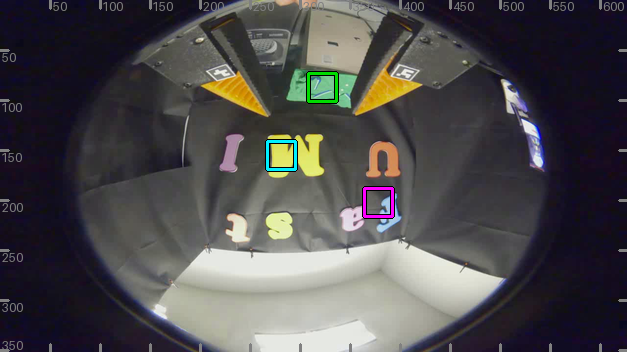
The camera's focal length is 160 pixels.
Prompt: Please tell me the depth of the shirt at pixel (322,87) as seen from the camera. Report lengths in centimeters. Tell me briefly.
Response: Around 51.1 cm.

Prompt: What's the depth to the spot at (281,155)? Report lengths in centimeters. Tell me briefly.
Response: Roughly 101.0 cm from the viewpoint.

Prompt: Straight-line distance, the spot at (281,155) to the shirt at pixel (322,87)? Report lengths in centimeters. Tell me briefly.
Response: About 59.7 cm, straight-line.

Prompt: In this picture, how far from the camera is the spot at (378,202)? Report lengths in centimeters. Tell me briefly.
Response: Roughly 118.3 cm.

